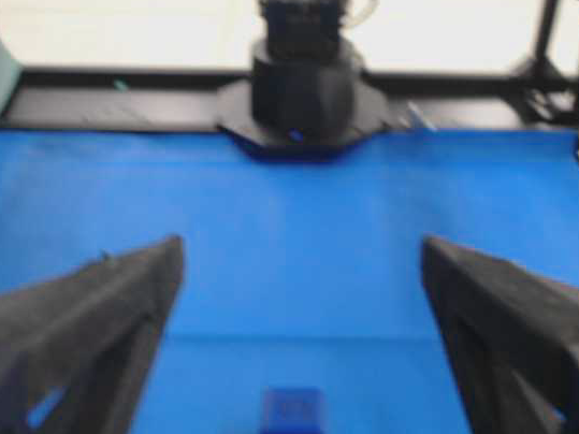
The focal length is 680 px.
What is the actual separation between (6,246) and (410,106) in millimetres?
428

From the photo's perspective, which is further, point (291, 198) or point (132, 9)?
point (132, 9)

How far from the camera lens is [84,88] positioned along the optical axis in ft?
2.770

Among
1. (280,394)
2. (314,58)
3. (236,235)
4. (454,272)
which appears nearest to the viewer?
(454,272)

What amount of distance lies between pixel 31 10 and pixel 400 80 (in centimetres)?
239.0

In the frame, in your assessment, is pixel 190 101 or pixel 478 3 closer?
pixel 190 101

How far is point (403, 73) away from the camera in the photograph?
0.859 m

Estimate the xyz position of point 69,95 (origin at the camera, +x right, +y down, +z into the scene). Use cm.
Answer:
(-26.6, -14.7, 82.8)

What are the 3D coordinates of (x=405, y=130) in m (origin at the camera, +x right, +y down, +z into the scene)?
(0.124, -0.092, 0.730)

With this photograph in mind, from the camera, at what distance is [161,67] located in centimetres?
86.8

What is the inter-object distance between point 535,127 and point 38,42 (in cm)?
216.5

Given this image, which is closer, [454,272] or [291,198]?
[454,272]

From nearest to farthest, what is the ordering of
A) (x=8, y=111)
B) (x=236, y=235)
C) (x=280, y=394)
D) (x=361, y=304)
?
(x=280, y=394), (x=361, y=304), (x=236, y=235), (x=8, y=111)

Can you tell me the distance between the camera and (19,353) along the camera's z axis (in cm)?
9.1

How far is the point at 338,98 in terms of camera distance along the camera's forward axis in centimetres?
71.0

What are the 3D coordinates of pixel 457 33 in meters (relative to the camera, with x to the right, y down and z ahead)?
(0.632, -0.691, 2.583)

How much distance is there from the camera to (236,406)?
43.8cm

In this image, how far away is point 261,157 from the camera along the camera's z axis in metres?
0.705

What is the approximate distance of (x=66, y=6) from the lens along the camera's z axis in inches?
111.95

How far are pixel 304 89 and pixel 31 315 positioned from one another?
0.605 metres

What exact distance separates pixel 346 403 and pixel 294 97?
351 mm

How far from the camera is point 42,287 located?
119mm

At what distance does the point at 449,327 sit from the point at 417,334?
368mm
